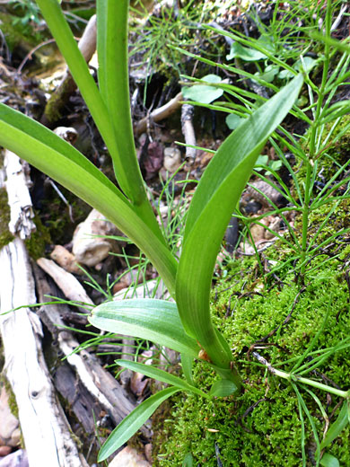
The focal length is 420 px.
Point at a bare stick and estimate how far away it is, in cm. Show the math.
Pixel: (159, 114)
Edges: (134, 132), (181, 98)
Apparent span = sqrt((181 - 134)^2 + (132 - 98)^2) = 58 px
True span: about 5.2 cm
Depth = focal length * true span / apparent span = 420 * 5.2 / 58 = 37.7 cm
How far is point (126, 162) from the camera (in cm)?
16.7
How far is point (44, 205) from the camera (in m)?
0.38
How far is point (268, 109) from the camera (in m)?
0.14
